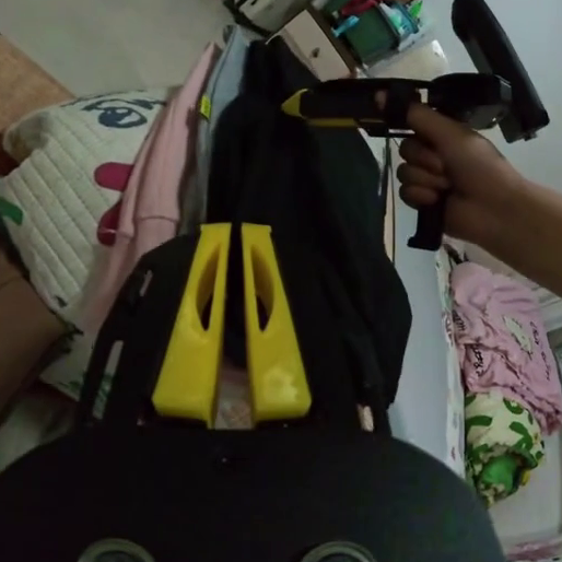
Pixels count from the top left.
3D dist the spot at x=306, y=378 to the spot at x=179, y=400 (m)	0.030
distance the spot at x=225, y=489 to the spot at x=91, y=446 (m)	0.027
line length the spot at x=292, y=459 to the spot at x=335, y=383 (m)	0.024
camera range to the spot at x=335, y=383 (m)	0.074
